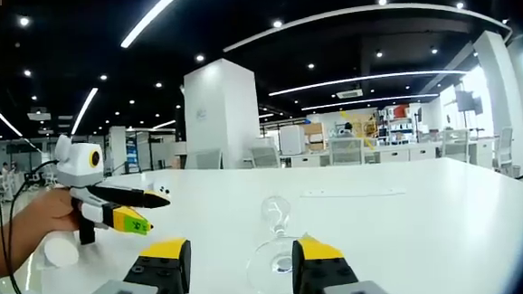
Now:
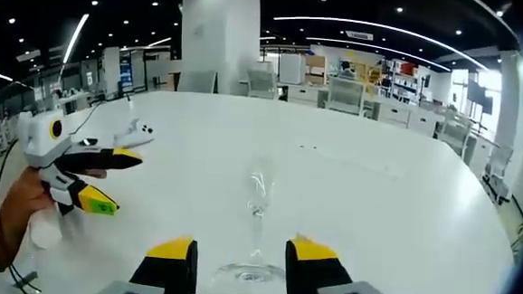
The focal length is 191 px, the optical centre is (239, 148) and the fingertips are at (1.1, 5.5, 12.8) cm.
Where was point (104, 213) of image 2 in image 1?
[137, 232]
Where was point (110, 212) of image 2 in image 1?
[144, 231]
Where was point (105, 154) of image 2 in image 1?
[136, 192]
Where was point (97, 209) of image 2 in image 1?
[130, 227]
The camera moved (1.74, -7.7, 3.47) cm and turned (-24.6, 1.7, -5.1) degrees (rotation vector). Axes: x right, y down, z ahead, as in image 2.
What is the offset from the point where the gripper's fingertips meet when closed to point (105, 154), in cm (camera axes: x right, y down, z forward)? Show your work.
Same point in image 1: (136, 192)
Lens distortion: too large to triangulate
Depth by eye ~ 24.4 cm
Right of the camera ~ -20.8 cm
Down from the camera ~ 0.8 cm
Offset = (right, down, depth) - fingertips = (-20.8, 0.8, 24.4) - (1.1, 5.5, 12.8) = (-21.9, -4.7, 11.6) cm
Between the fingers? no
